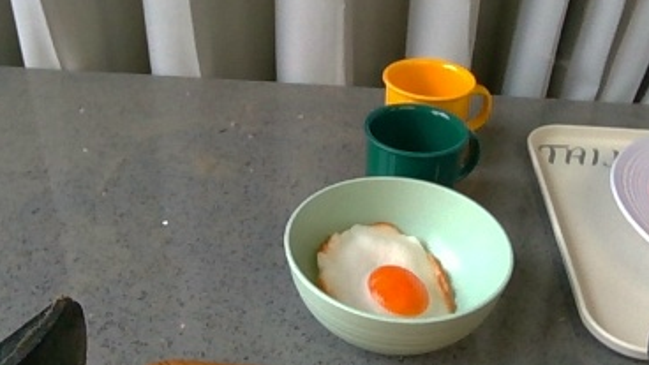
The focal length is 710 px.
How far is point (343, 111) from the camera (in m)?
0.663
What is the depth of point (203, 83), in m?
0.714
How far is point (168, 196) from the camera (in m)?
0.542
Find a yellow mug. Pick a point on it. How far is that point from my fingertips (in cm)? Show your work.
Where the fingertips would meet: at (360, 324), depth ≈ 10.2 cm
Yellow mug: at (431, 81), depth ≈ 61.4 cm
Forward = object depth - fingertip depth = 61.4 - 10.2 = 51.2 cm
Right of the fingertips ≈ 10.7 cm
Down from the fingertips ≈ -10.4 cm
Straight-line distance = sqrt(forward^2 + right^2 + down^2) = sqrt(51.2^2 + 10.7^2 + (-10.4)^2) = 53.3 cm
